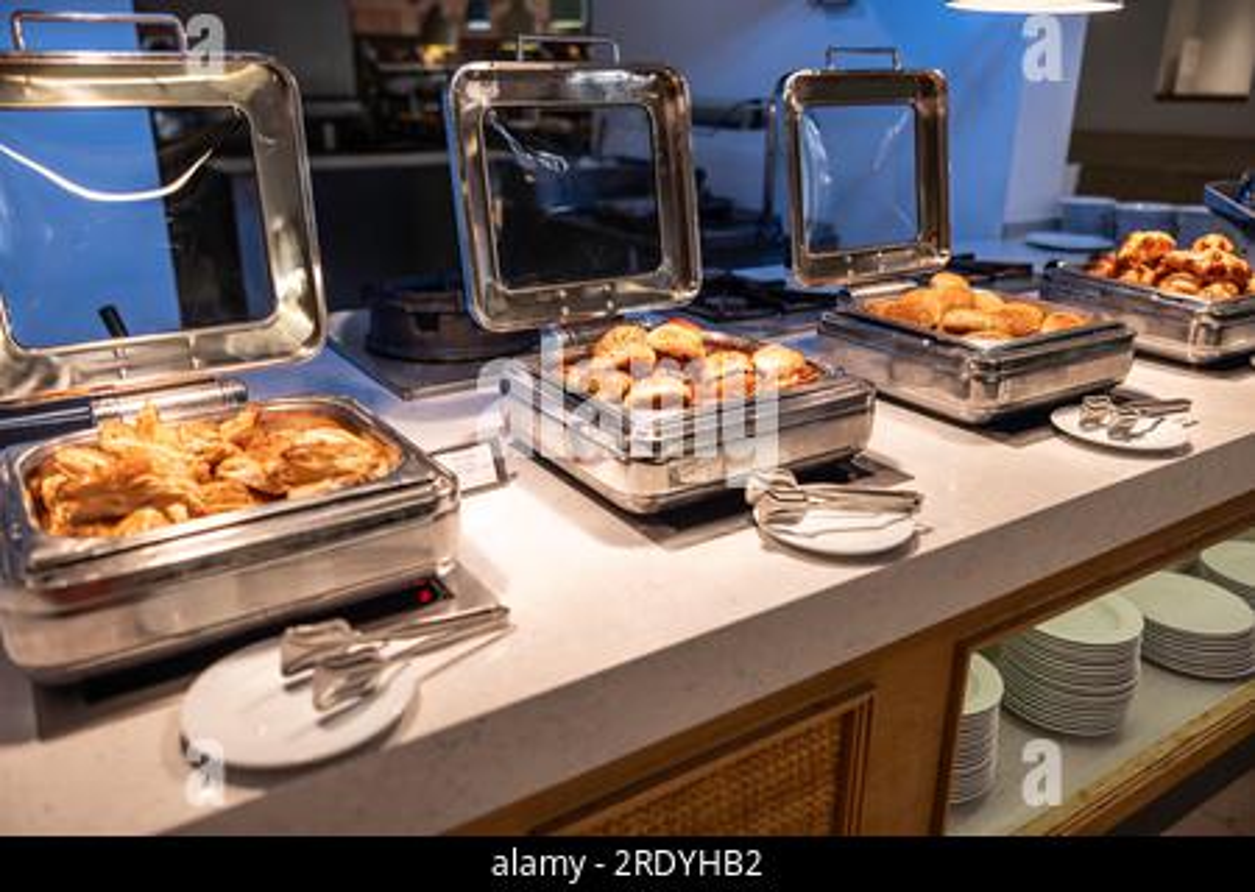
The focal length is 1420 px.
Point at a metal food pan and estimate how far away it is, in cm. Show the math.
Pixel: (684, 436)
Edge pixels: (511, 433), (871, 430)
Span in the image = √((871 − 511)² + (433 − 430)²) = 360 px
Real span ≈ 37.8 cm
Depth = focal length × real span ÷ span in the image = 1420 × 37.8 ÷ 360 = 149.1 cm
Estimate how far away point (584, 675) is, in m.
1.242
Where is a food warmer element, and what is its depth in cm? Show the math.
Pixel: (614, 285)
Edge pixels: (486, 68), (726, 486)
Span in the image = √((726 − 486)² + (486 − 68)²) = 482 px
Real span ≈ 58.8 cm
Depth = focal length × real span ÷ span in the image = 1420 × 58.8 ÷ 482 = 173.2 cm
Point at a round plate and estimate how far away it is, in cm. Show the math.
Pixel: (280, 714)
Edge pixels: (182, 709), (397, 720)
Span in the image = √((397 − 182)² + (720 − 709)²) = 215 px
Real span ≈ 17.6 cm
Depth = focal length × real span ÷ span in the image = 1420 × 17.6 ÷ 215 = 116.2 cm
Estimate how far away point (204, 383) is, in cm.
156.2
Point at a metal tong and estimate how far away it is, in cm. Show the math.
Pixel: (358, 642)
Edge pixels: (280, 653), (508, 614)
Span in the image = √((508 − 280)² + (653 − 614)²) = 231 px
Real span ≈ 19.7 cm
Depth = focal length × real span ÷ span in the image = 1420 × 19.7 ÷ 231 = 121.1 cm
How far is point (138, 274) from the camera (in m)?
1.769
